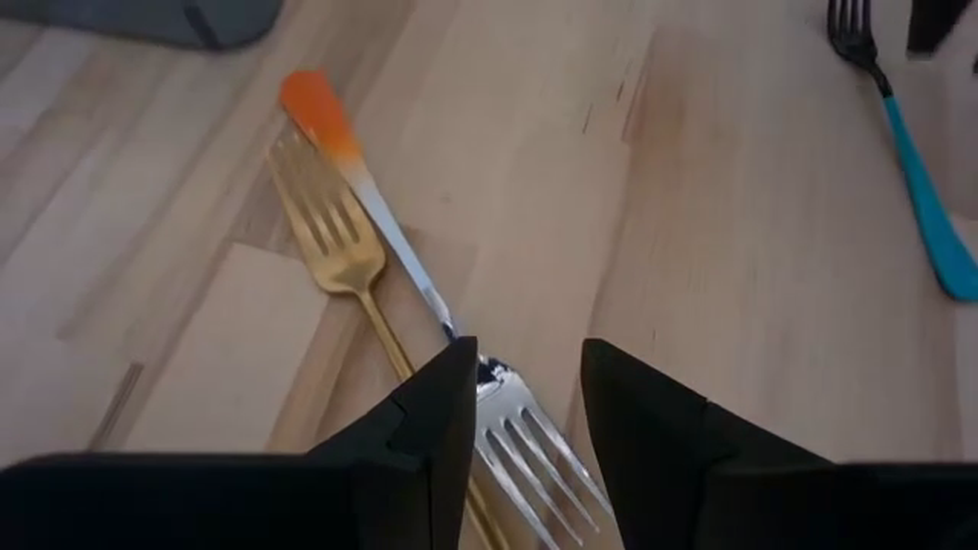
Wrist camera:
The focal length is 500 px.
If we want the blue-handled fork seen at <942, 236> and the golden fork seen at <338, 239> less likely to touch, which way should the golden fork seen at <338, 239> be nudged sideways in the picture, right or left? left
If a reach ended at the golden fork seen at <338, 239> instead of the blue-handled fork seen at <942, 236>, which way must the arm go to fix it, right or left? right
